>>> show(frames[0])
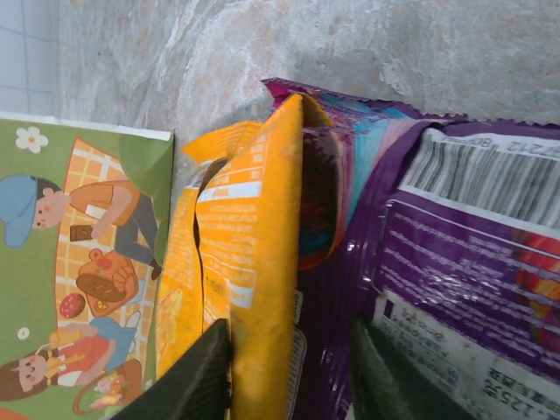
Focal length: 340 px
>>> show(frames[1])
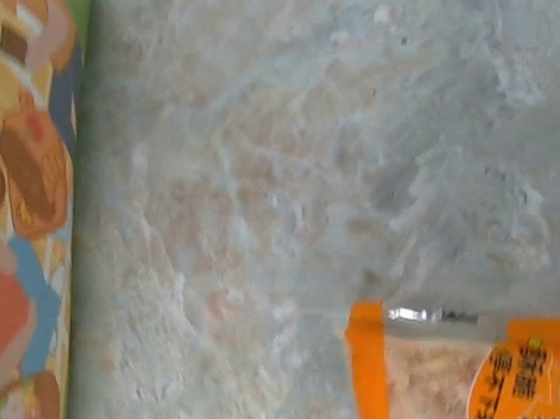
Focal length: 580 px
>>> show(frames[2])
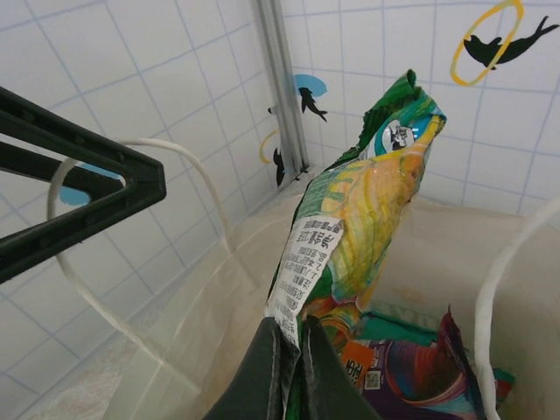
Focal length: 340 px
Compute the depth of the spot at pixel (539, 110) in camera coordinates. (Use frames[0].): 8.3 cm
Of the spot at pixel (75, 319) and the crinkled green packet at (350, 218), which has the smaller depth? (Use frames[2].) the crinkled green packet at (350, 218)
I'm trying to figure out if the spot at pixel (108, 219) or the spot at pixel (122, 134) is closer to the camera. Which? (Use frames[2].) the spot at pixel (108, 219)
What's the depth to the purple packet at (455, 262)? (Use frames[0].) 7.1 cm
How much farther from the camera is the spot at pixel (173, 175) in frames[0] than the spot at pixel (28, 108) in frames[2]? 13.5 cm
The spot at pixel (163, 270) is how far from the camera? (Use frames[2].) 59.3 cm
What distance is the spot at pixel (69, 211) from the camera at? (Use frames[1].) 20.5 cm
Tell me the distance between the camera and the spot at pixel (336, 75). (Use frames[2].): 57.4 cm
